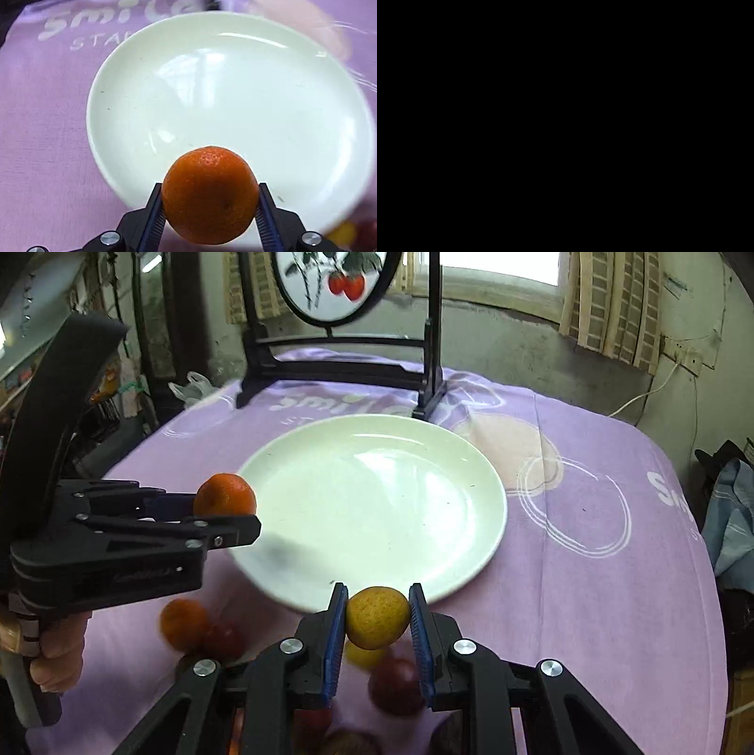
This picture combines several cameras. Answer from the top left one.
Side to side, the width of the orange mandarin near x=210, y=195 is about 42 millimeters.
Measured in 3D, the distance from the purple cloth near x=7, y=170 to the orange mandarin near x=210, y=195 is 204 millimeters.
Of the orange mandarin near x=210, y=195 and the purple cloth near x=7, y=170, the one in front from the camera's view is the orange mandarin.
